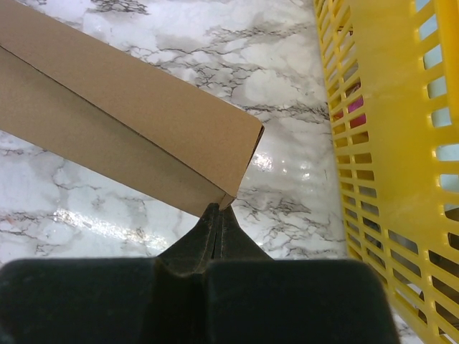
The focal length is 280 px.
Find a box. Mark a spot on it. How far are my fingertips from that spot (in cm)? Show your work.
Where the fingertips would meet: at (219, 210), depth: about 14.9 cm
Box: at (144, 115), depth: about 15.6 cm
Forward = object depth - fingertip depth = 15.6 - 14.9 = 0.7 cm
Right of the fingertips: about -4.2 cm
Down from the fingertips: about -5.2 cm
Total distance = sqrt(forward^2 + right^2 + down^2) = sqrt(0.7^2 + (-4.2)^2 + (-5.2)^2) = 6.7 cm
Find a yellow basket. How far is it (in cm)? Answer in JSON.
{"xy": [387, 107], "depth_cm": 19.0}
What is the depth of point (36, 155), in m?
0.331
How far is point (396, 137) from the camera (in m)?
0.184
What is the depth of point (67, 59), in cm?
15.9
